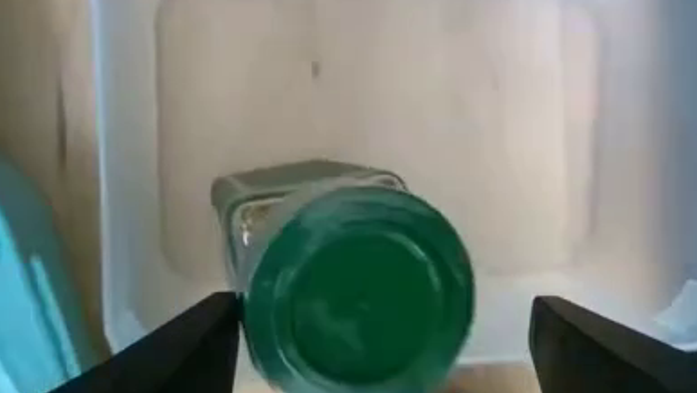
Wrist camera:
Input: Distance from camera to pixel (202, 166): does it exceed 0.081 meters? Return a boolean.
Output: True
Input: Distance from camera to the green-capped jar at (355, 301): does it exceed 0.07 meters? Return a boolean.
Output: True
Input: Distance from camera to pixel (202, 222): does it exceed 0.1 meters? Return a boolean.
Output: True
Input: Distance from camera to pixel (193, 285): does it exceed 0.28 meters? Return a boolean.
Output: False
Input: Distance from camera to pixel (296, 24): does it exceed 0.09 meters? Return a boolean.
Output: True
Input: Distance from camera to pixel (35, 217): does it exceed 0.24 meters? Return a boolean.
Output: False
